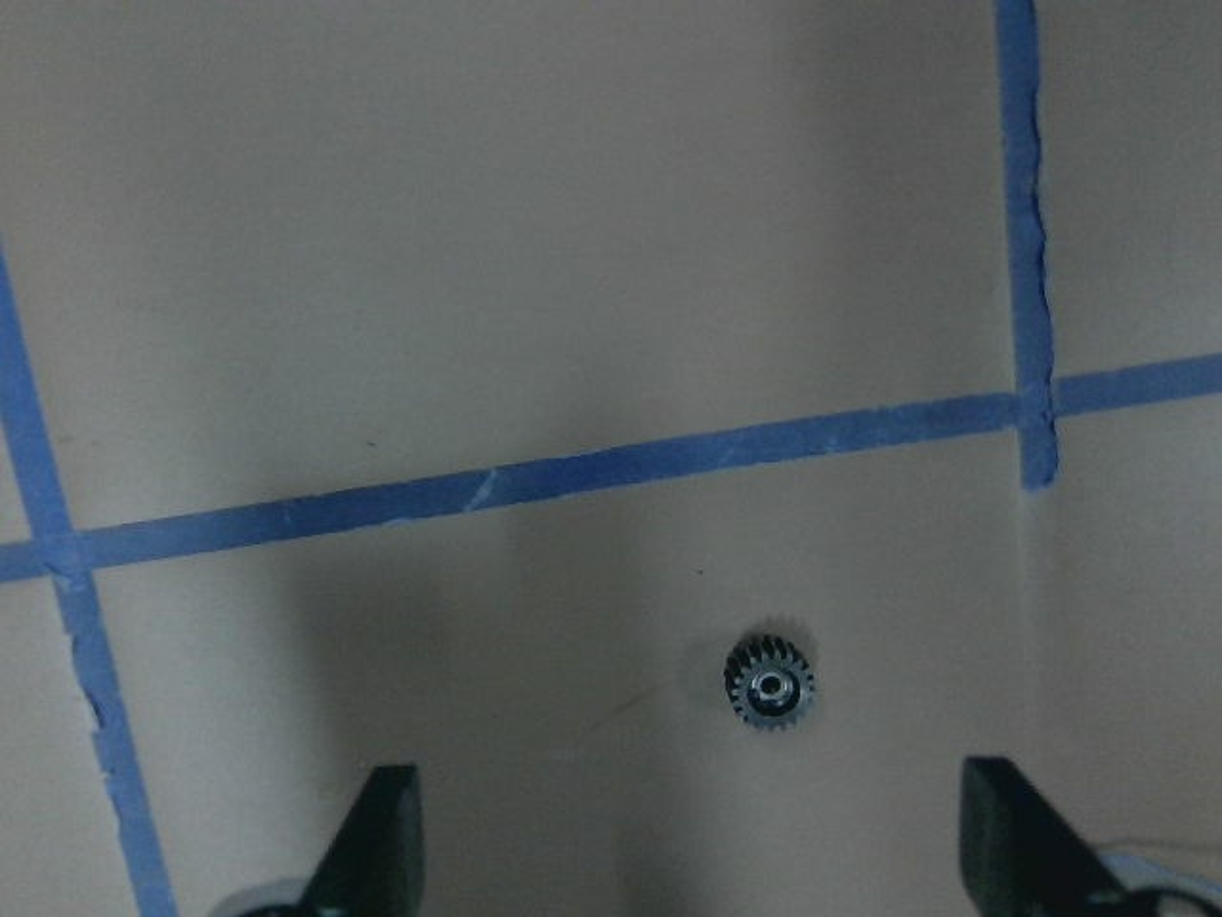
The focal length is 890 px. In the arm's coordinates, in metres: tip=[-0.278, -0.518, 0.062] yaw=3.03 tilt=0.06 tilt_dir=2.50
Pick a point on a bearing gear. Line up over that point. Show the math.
Bearing gear: at (770, 679)
Spot straight below the gripper: (653, 647)
Gap right in the image ~ 0.030 m
Gap up in the image ~ -0.009 m
Image right, in the arm's axes = (cos(yaw), sin(yaw)) = (cos(3.03), sin(3.03)) = (-0.994, 0.111)
Image up, in the arm's axes = (-sin(yaw), cos(yaw)) = (-0.111, -0.994)
Move = gap right * image right + gap up * image up = 0.030 * (-0.994, 0.111) + (-0.009) * (-0.111, -0.994) = (-0.029, 0.012) m
Target = tip + move = (-0.278, -0.518) + (-0.029, 0.012) = (-0.307, -0.506) m
Distance to move = sqrt((-0.029)**2 + 0.012**2) = 0.031 m
Lined up already (within 0.02 m)? 0.031 >= 0.02, so no
